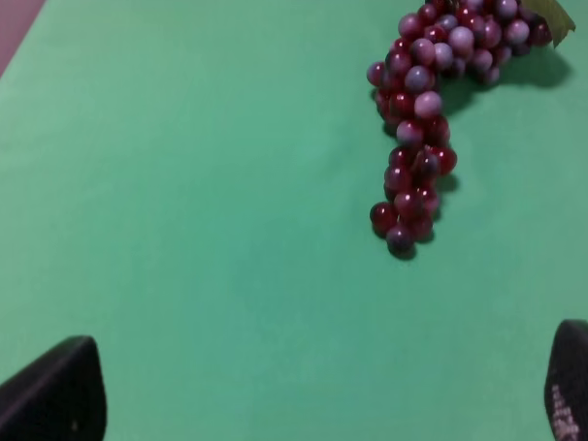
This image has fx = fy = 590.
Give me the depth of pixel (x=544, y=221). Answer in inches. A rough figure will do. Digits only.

17

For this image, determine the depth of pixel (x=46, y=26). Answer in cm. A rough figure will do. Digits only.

49

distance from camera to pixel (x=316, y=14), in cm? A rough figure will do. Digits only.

54

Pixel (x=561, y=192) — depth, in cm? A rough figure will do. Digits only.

44

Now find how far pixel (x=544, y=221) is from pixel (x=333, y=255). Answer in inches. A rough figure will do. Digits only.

6

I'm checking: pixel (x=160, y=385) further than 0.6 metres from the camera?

no

